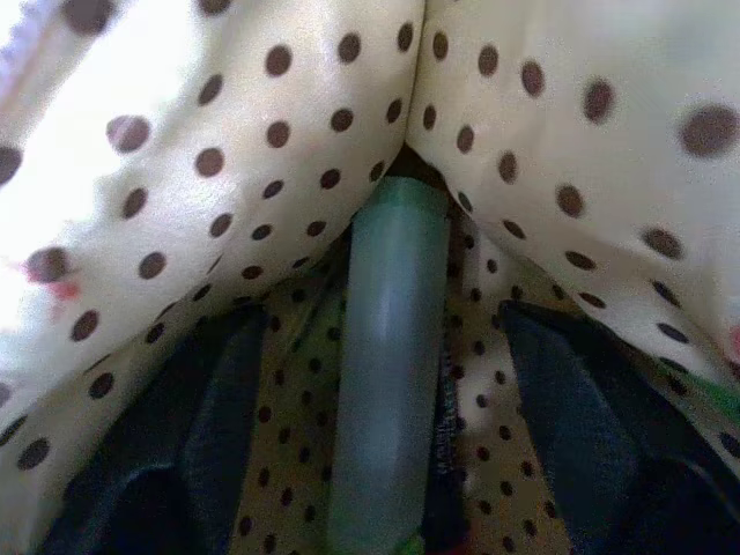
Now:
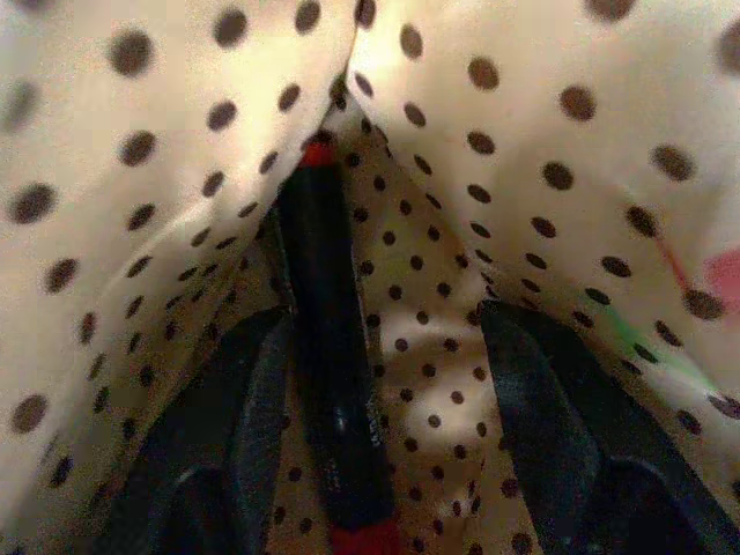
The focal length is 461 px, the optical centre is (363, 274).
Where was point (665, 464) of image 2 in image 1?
on the gripper
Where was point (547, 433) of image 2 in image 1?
on the gripper
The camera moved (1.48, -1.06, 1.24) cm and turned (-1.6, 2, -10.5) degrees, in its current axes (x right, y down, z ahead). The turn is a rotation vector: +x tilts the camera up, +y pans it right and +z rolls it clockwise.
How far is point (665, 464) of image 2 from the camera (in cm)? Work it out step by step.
Match in image 1: it moves with the camera, so can't triangulate
Depth ≈ 6.0 cm
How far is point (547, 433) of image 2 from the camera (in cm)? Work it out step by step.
Match in image 1: it moves with the camera, so can't triangulate
Depth ≈ 7.4 cm
